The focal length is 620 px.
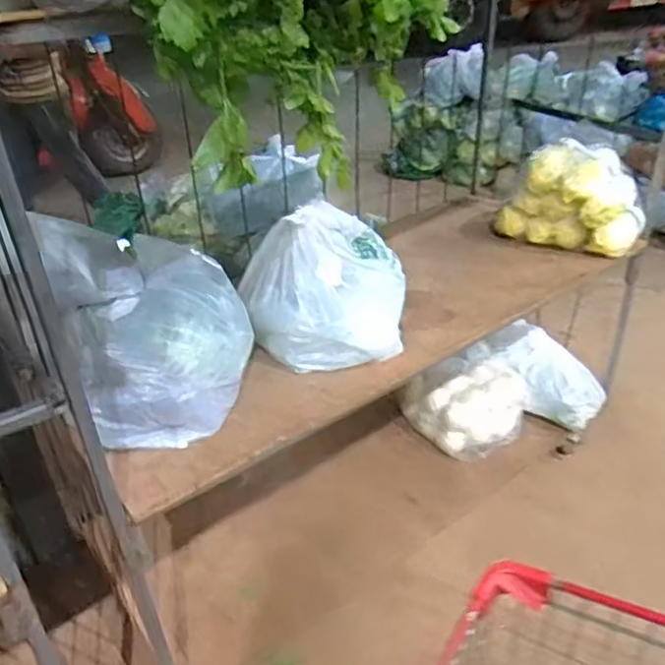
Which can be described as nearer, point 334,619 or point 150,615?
point 150,615

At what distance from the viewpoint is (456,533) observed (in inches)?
78.48

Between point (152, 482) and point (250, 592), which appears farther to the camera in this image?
point (250, 592)

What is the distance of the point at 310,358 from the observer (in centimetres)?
120.9

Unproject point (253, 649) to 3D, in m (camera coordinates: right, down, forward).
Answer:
(-0.180, 0.720, 1.415)

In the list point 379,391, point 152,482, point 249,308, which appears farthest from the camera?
point 249,308

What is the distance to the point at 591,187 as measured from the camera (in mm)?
1577

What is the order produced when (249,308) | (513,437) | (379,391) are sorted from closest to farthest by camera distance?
(379,391), (249,308), (513,437)

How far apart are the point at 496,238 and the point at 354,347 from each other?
0.84 m

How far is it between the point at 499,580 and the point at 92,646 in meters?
1.23

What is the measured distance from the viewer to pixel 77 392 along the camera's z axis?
811 mm

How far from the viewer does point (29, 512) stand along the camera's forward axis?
1545 mm

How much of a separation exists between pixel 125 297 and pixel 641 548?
169.2 centimetres

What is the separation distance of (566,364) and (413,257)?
64.3 cm

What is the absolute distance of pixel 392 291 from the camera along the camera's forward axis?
130.9 cm

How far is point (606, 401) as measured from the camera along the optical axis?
1983 mm

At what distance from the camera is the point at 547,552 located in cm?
196.5

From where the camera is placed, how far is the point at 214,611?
55.24 inches

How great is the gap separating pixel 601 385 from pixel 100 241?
154.4cm

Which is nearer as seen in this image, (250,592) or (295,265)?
(295,265)

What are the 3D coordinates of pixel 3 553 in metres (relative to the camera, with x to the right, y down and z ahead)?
(-0.419, 0.281, 0.795)

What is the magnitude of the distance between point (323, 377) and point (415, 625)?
72.1cm

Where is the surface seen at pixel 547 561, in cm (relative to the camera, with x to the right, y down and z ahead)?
(67.3, 71.6, 195.3)
